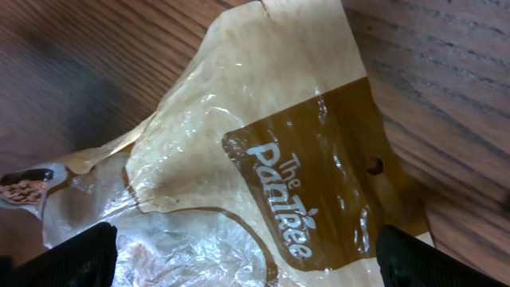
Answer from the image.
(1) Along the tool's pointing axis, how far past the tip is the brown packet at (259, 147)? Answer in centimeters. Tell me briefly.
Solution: Around 1.7 centimeters forward.
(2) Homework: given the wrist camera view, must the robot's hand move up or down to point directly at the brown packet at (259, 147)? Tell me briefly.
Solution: Up, in the camera frame.
